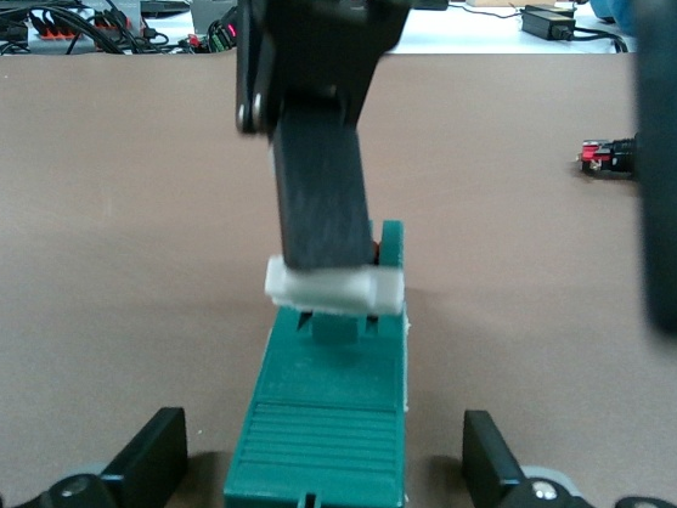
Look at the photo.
Operator: Would you say the spot at (x=322, y=255) or the spot at (x=17, y=360) is farther from the camera?
Robot: spot at (x=17, y=360)
Operator: How much distance separates the camera from the spot at (x=95, y=154)? Answer in inches. Leave out the unit.
Robot: 14.4
Operator: What is the true 3D distance from the spot at (x=248, y=305) to the spot at (x=322, y=255)? Answer in inches. Leave out the unit.
Robot: 3.9
Operator: What's the distance between the spot at (x=277, y=507) and the spot at (x=95, y=154)? Answer in inches. Leave out the unit.
Robot: 13.3
